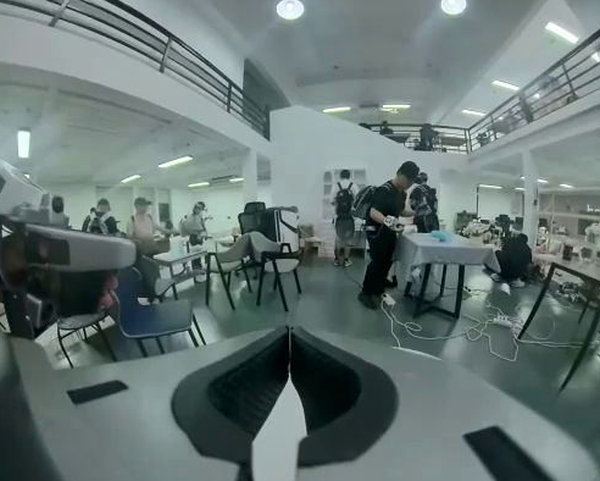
Input: What depth would a depth sensor at the camera report for point (x=282, y=401)?
Output: Roughly 90 cm
Input: How much extra distance from the camera does point (x=326, y=156) have compared with point (x=211, y=305)?
Output: Roughly 258 cm
Input: So is point (x=216, y=329) further from the camera than 100 cm, would you say?
Output: Yes
Input: How long would a straight line from point (x=216, y=329) to point (x=442, y=241) be?
Output: Roughly 235 cm
Input: Looking at this photo, what's the depth of point (x=442, y=241)?
Output: Roughly 161 cm
Input: Work out how far point (x=161, y=114) is from the camera's viewpoint.
Output: Roughly 194 cm
Input: How far from the camera would you say point (x=288, y=322) is?
Output: Roughly 175 cm
